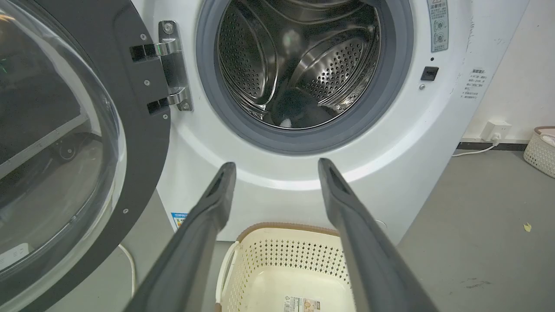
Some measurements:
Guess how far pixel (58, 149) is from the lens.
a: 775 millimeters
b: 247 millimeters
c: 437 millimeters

b: 247 millimeters

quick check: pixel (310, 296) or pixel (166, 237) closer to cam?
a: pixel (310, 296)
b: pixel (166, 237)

a: pixel (310, 296)

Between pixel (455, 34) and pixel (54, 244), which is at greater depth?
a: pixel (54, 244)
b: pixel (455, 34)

b: pixel (455, 34)

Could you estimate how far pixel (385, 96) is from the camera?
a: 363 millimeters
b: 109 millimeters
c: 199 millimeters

a: 363 millimeters

